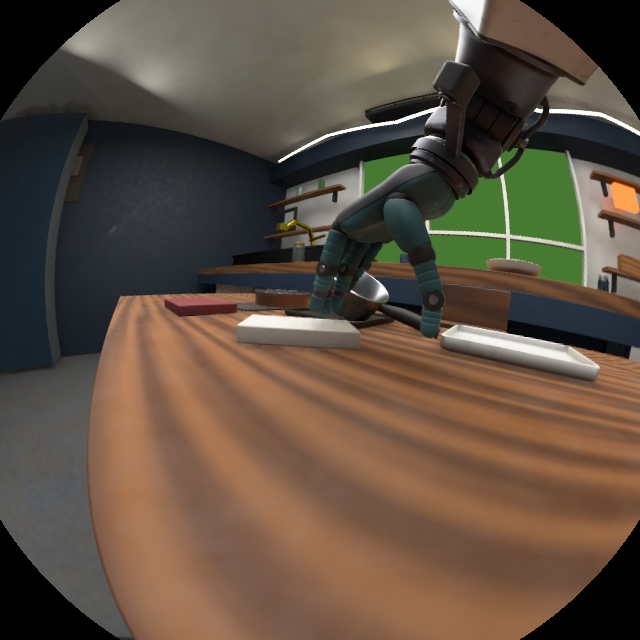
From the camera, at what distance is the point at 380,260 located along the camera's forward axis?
2528mm

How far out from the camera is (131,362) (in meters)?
0.12

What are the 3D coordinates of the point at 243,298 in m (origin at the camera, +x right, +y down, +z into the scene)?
(-0.251, -0.071, 0.716)

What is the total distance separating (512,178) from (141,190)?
4.22 meters

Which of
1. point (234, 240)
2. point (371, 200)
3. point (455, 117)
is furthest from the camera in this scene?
point (234, 240)

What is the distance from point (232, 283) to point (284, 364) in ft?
6.52

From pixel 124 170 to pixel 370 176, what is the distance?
3.21 metres

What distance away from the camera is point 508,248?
1523 millimetres

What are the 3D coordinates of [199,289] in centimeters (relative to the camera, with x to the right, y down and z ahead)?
(-168.5, -42.6, 285.4)

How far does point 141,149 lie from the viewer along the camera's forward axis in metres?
1.69

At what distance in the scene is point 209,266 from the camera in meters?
2.91

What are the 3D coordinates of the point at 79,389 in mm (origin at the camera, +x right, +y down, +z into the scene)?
(-2026, 586, 1070)

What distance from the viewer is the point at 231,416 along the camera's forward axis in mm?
91

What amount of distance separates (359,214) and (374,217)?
0.01m

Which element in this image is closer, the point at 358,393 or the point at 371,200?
the point at 358,393

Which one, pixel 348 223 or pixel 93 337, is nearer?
pixel 348 223

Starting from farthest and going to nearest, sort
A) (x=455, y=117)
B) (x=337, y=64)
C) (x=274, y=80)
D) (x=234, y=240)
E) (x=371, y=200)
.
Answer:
(x=234, y=240)
(x=274, y=80)
(x=337, y=64)
(x=371, y=200)
(x=455, y=117)

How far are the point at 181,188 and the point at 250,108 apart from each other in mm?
1387

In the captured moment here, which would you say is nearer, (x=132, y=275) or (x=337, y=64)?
(x=337, y=64)

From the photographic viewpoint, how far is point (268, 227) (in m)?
3.53

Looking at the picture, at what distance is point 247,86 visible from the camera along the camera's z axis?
4.580 feet

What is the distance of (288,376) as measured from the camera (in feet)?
0.47

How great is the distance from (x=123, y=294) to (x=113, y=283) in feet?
0.65
